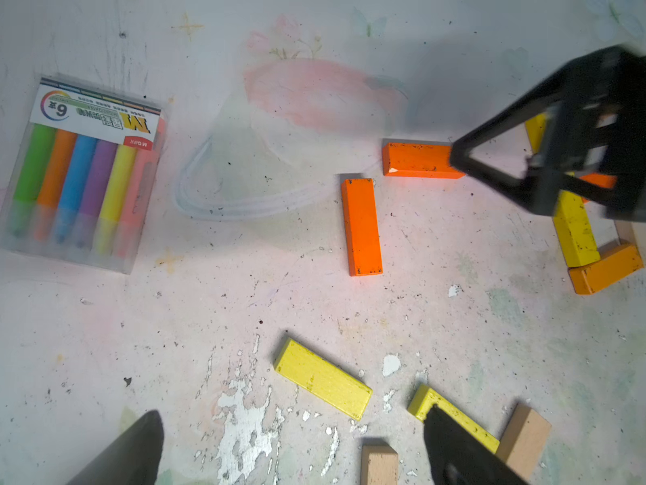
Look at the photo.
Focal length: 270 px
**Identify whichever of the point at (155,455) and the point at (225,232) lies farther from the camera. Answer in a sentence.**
In this photo, of the point at (155,455) and the point at (225,232), the more distant one is the point at (225,232).

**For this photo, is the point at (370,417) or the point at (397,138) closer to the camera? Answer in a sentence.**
Depth-wise, of the point at (370,417) and the point at (397,138), the nearer is the point at (370,417).

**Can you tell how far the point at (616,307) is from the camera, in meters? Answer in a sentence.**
Along the camera's viewing axis, the point at (616,307) is 0.359 m out.

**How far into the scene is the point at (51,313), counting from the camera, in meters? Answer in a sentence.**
The distance from the camera to the point at (51,313) is 0.199 m.

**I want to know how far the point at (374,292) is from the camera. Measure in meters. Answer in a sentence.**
Seen from the camera, the point at (374,292) lies at a depth of 0.277 m.

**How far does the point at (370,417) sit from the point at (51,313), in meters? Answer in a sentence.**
The distance from the point at (51,313) to the point at (370,417) is 0.294 m.

